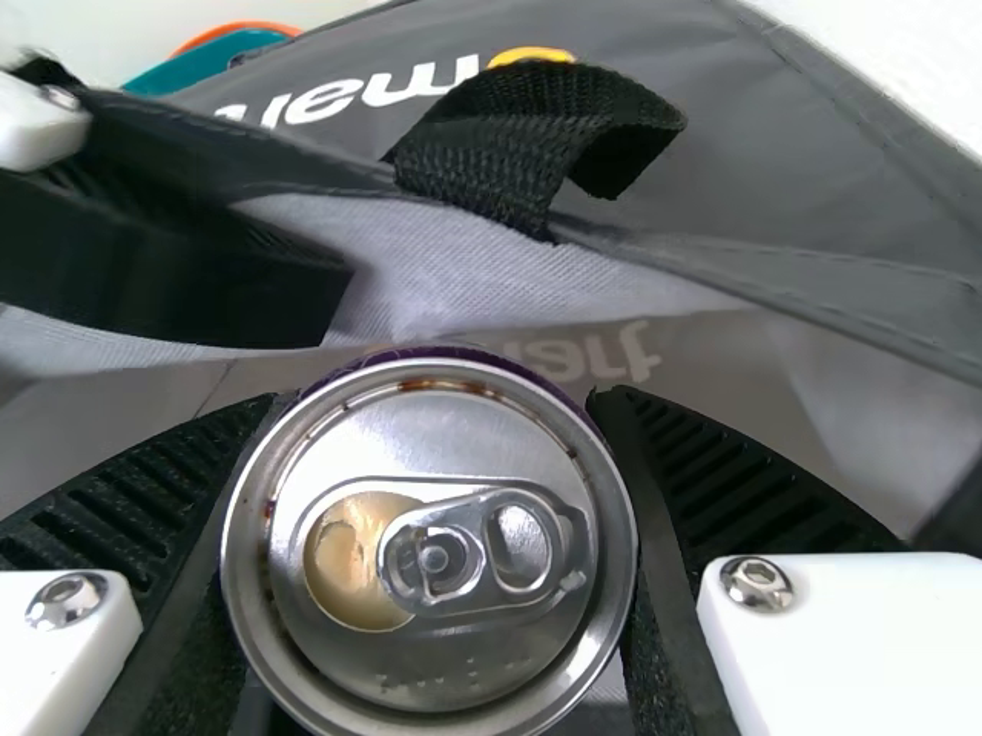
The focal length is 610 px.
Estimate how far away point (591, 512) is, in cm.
8.3
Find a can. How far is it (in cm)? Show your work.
Position in the image: (445, 658)
Opposite edges: (221, 541), (635, 541)
Apparent size = 635 - 221 = 414 px
Actual size: about 5.5 cm
Depth = focal length * actual size / apparent size = 610 * 5.5 / 414 = 8.1 cm
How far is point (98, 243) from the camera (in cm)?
10.6
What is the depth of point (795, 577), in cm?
6.5
